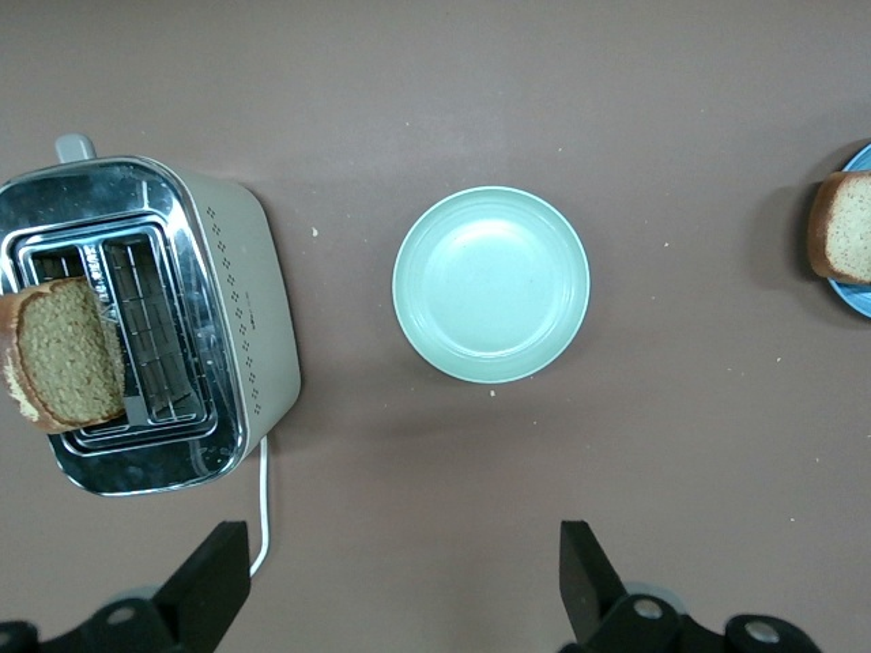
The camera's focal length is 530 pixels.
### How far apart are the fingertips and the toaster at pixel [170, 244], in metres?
0.296

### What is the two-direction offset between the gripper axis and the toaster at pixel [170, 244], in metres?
left by 0.178; up by 0.106

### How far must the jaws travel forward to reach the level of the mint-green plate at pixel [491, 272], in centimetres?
38.9

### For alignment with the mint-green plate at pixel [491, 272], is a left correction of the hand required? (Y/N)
N

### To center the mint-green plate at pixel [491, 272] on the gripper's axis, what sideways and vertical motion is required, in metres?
right by 0.063; up by 0.090

